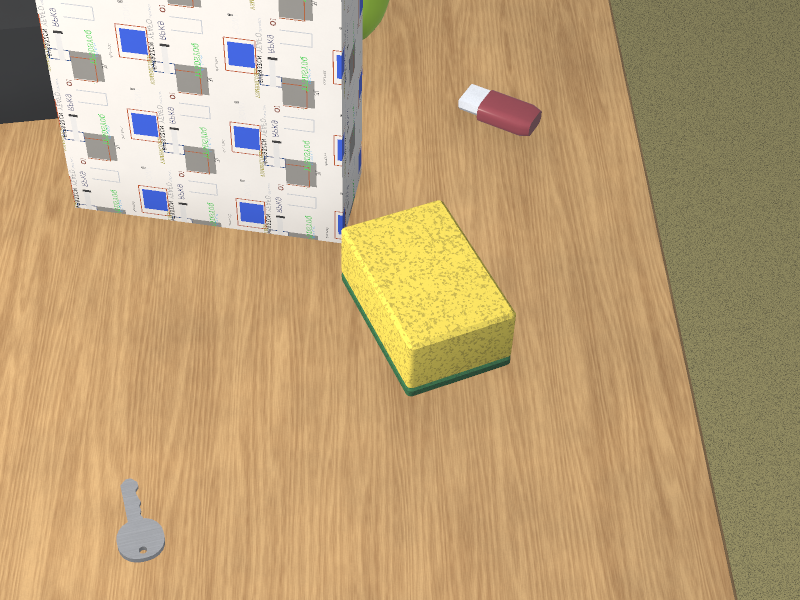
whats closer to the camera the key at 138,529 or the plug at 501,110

key

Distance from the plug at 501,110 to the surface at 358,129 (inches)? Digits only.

4.2

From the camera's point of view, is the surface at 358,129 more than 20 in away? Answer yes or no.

Yes.

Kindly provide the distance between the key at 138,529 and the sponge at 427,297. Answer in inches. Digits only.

7.4

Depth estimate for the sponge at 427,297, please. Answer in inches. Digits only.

30.2

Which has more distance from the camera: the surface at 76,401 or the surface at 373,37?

surface at 373,37

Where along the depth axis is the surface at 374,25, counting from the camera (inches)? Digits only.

37.0

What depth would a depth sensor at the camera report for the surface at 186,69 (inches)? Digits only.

30.3

